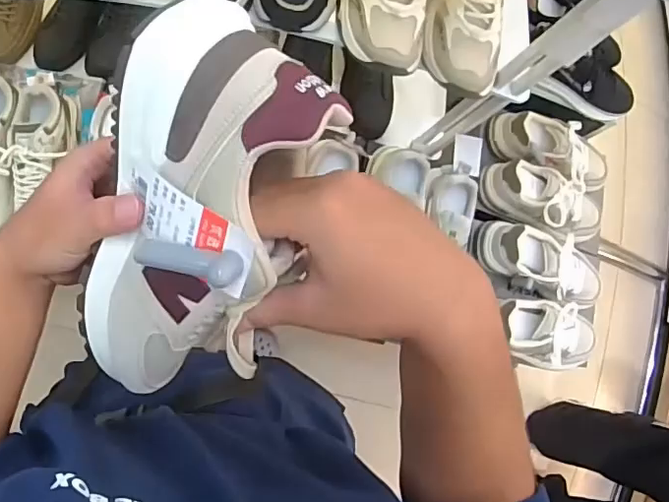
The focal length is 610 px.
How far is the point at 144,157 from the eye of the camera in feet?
1.001

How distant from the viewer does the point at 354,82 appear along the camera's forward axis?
3.478 feet

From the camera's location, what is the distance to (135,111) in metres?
0.294

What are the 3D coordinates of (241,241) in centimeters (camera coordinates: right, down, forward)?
(-4.6, -0.5, 29.7)

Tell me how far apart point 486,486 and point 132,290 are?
0.258m

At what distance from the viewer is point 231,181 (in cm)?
28.7

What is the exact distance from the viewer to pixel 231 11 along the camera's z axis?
304 mm

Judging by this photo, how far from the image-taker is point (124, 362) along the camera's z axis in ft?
1.222

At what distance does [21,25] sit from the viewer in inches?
37.06

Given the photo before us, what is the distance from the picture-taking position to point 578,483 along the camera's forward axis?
6.258ft

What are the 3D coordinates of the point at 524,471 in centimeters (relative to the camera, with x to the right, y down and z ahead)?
(13.9, 13.8, 38.1)

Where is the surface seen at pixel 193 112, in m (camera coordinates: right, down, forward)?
(-0.066, -0.069, 0.288)

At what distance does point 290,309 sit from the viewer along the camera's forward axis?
32.2 cm
